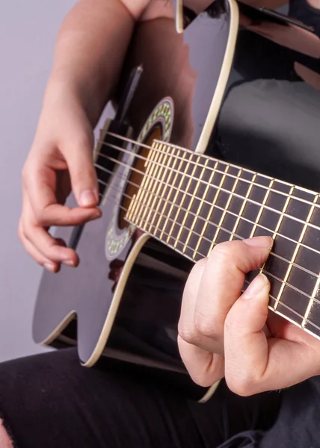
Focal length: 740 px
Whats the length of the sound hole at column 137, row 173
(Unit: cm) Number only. 8.6
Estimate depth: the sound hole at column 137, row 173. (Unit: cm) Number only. 57.8
